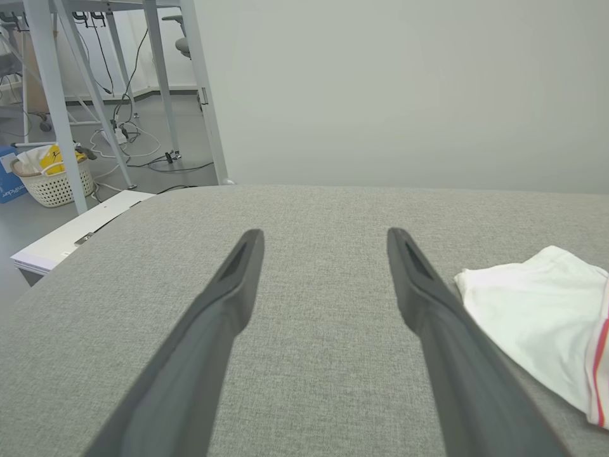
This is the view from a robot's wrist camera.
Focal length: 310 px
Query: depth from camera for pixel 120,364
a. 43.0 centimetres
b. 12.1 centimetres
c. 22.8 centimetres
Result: c
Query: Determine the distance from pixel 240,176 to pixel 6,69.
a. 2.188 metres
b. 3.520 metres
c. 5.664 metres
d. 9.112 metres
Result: a
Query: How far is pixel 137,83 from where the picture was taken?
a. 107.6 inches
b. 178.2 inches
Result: a
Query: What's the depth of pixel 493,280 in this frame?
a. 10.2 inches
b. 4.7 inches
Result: a
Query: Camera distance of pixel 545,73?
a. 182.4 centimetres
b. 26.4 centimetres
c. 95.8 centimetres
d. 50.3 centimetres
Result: d
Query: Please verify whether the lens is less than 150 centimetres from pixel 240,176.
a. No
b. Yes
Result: b
